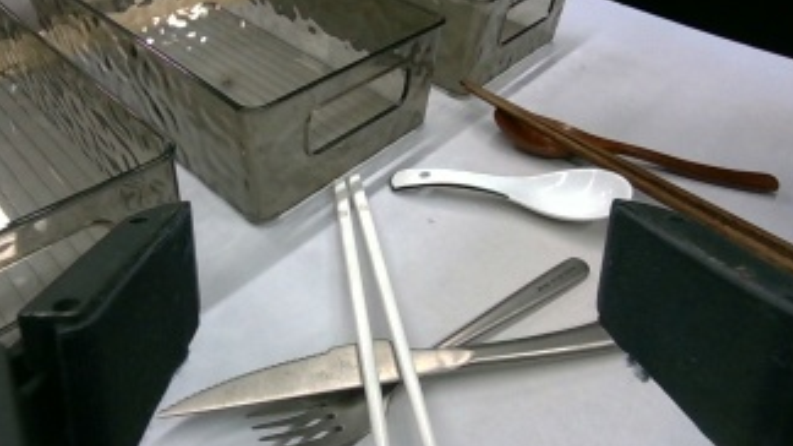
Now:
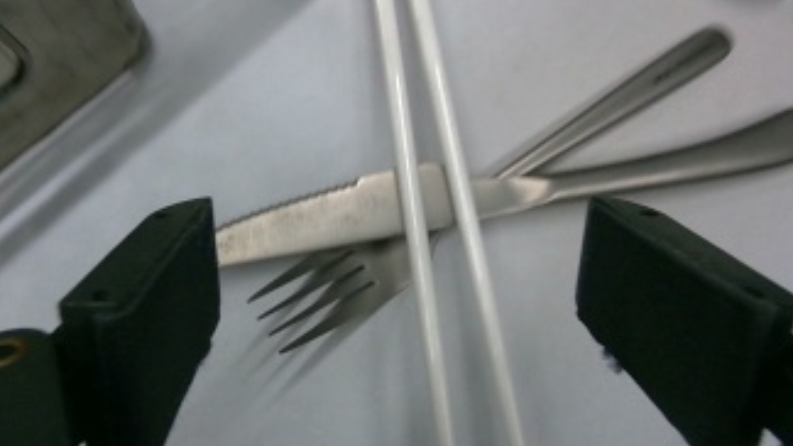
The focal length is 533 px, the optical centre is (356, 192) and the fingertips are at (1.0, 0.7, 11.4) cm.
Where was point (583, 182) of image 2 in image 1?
[497, 352]
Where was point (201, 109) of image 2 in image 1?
[222, 307]
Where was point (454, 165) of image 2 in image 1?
[398, 341]
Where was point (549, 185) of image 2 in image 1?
[472, 353]
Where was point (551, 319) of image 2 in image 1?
out of view
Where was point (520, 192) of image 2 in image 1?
[450, 358]
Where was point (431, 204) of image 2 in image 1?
[383, 366]
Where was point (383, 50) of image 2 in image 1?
[348, 270]
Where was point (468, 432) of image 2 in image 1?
out of view
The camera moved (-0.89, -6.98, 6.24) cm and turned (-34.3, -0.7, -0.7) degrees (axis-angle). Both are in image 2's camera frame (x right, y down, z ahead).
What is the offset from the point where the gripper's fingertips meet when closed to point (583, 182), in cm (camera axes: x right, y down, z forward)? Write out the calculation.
Same point in image 1: (497, 352)
Lens distortion: small
Without the rotation = (497, 352) rotated by (34.3, 0.7, 0.7) degrees = (505, 25)
Disparity in y = 25 - 182 = -157 px
Pixels from centre = 25 - 192 = -167 px
Depth = (focal length * move down - pixels from centre * move ahead) / disparity = (533 * (-6.98) - (-167) * 6.24) / (-157) = (-3720.34 - (-1042.08)) / (-157) = -2678.26 / (-157) = 17.1 cm
Right of the camera = (x - centre x) * depth / focal length = (583 - 356) * 17.1 / 533 = 7.3 cm
Down from the camera = (y - centre y) * depth / focal length = (182 - 192) * 17.1 / 533 = -0.3 cm
Offset = (right, down, depth) - fingertips = (7.3, -0.3, 17.1) - (1.0, 0.7, 11.4) = (6.3, -1.0, 5.7) cm
Is that point where the fingertips would close? no
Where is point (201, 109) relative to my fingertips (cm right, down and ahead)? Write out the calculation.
Same point in image 1: (222, 307)
Lens distortion: small
Without the rotation = (222, 307) rotated by (34.3, 0.7, 0.7) degrees = (222, -26)
Disparity in y = -26 - 109 = -135 px
Pixels from centre = -26 - 192 = -218 px
Depth = (focal length * move down - pixels from centre * move ahead) / disparity = (533 * (-6.98) - (-218) * 6.24) / (-135) = (-3720.34 - (-1360.32)) / (-135) = -2360.02 / (-135) = 17.5 cm
Right of the camera = (x - centre x) * depth / focal length = (201 - 356) * 17.5 / 533 = -5.1 cm
Down from the camera = (y - centre y) * depth / focal length = (109 - 192) * 17.5 / 533 = -2.7 cm
Offset = (right, down, depth) - fingertips = (-5.1, -2.7, 17.5) - (1.0, 0.7, 11.4) = (-6.1, -3.4, 6.1) cm
Is that point where the fingertips would close? no
